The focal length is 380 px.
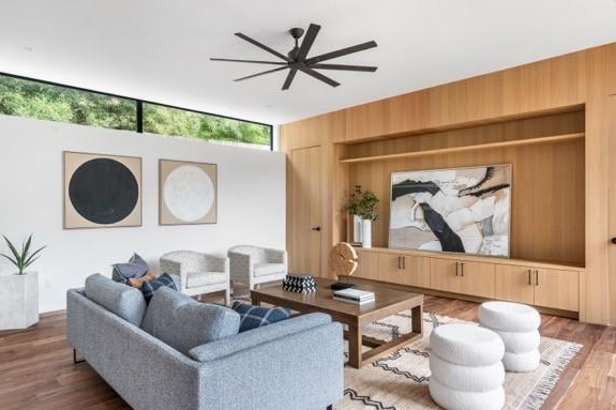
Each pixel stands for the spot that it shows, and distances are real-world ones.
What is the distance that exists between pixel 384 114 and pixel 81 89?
4207 millimetres

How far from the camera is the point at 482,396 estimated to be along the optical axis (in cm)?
223

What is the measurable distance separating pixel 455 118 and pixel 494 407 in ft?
12.2

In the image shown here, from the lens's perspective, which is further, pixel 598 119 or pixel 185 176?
pixel 185 176

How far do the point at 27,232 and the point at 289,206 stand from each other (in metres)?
4.08

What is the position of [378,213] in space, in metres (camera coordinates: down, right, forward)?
(0.14, 1.17, 6.32)

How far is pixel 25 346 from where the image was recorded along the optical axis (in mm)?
3348

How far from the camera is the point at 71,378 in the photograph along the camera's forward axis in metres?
2.73

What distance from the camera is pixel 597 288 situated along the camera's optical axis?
3.97 metres

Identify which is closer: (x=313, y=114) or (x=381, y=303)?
(x=381, y=303)

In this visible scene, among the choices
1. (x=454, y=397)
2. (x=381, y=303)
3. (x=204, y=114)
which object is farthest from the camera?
(x=204, y=114)

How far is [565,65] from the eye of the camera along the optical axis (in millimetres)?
4202

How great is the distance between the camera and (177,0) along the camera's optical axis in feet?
9.82

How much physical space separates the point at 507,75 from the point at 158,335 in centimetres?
466

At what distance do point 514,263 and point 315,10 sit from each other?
3579 millimetres

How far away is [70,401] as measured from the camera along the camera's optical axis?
2.39 metres

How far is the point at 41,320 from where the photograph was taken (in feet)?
13.4

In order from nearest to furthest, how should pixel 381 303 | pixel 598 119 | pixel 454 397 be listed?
pixel 454 397, pixel 381 303, pixel 598 119

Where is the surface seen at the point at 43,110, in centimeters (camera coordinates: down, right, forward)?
(-117, -330, 469)

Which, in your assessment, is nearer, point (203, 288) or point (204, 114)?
point (203, 288)

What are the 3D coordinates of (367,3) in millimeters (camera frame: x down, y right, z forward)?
(-1620, 481, 3090)

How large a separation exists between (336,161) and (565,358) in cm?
428

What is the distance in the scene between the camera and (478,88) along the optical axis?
190 inches
